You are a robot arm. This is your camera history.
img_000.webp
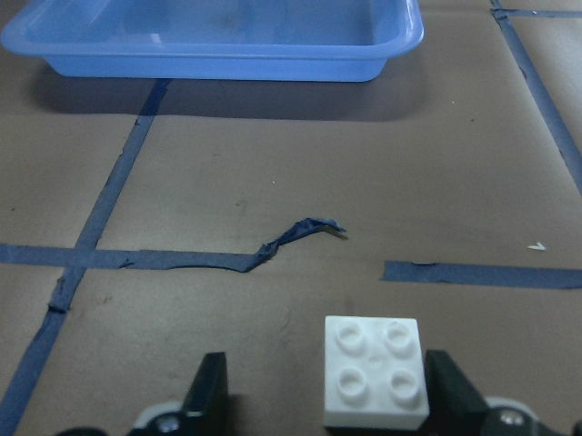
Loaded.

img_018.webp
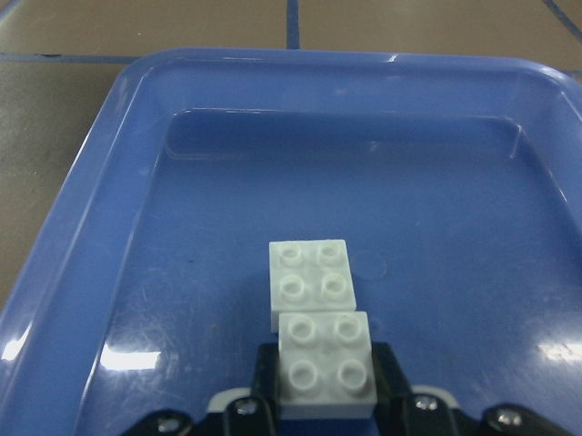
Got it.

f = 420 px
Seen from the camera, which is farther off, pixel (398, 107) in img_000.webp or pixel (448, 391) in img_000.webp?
Measured from the camera, the farther of pixel (398, 107) in img_000.webp and pixel (448, 391) in img_000.webp is pixel (398, 107) in img_000.webp.

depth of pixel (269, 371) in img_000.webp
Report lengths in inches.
The distance between the camera and pixel (269, 371) in img_000.webp comes out to 6.2 inches.

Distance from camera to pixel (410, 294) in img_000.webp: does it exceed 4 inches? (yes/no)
yes

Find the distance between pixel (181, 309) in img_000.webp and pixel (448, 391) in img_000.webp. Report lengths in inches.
Taking depth into account, pixel (181, 309) in img_000.webp and pixel (448, 391) in img_000.webp are 4.1 inches apart.

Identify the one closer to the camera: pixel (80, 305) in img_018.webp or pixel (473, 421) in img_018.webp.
Between pixel (80, 305) in img_018.webp and pixel (473, 421) in img_018.webp, the one closer to the camera is pixel (473, 421) in img_018.webp.

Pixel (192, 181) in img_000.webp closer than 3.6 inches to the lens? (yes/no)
no

